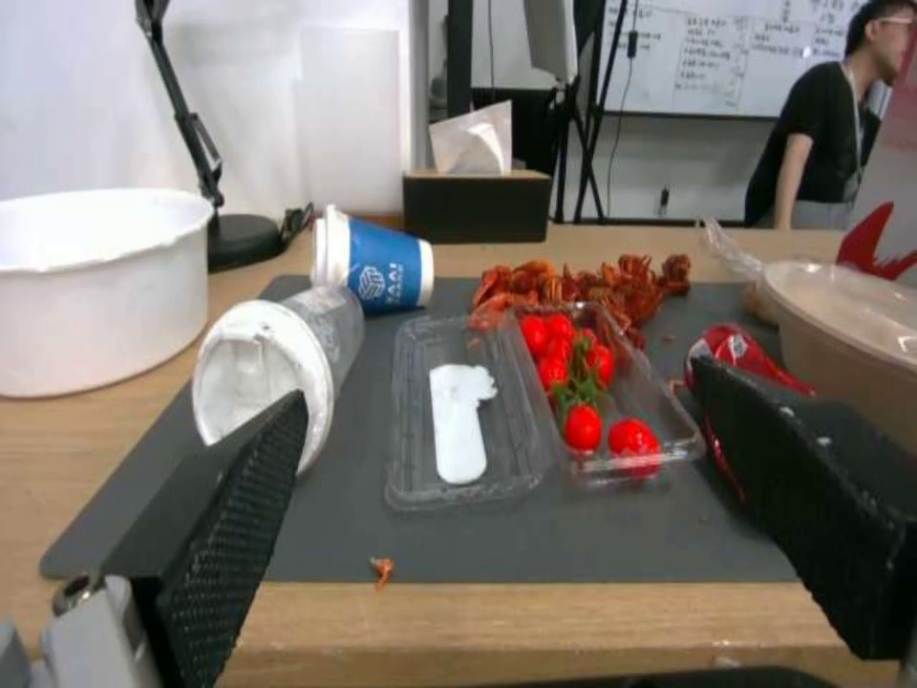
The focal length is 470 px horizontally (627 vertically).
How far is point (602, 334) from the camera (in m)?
0.457
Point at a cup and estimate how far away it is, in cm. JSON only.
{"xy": [383, 266], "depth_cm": 48.7}
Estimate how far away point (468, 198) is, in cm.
70.6
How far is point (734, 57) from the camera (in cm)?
231.3
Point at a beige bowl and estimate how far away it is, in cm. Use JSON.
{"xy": [836, 299], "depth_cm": 41.8}
